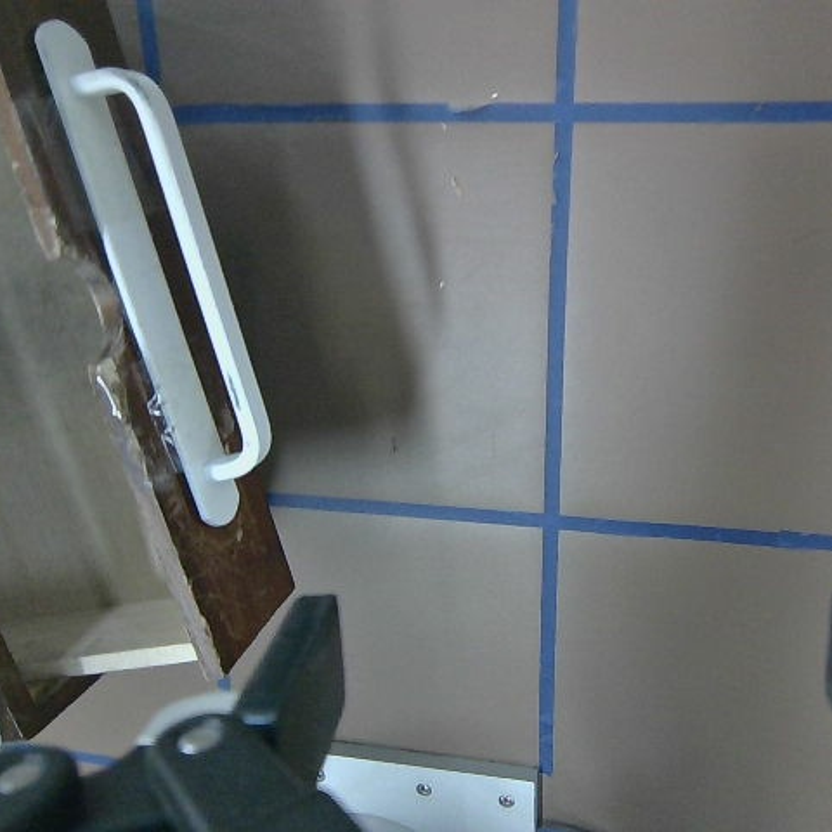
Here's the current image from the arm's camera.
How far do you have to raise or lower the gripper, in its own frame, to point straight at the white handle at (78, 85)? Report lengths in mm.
up 130 millimetres

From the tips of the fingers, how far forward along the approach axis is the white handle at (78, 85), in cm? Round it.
17 centimetres

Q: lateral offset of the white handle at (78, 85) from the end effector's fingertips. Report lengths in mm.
left 185 millimetres

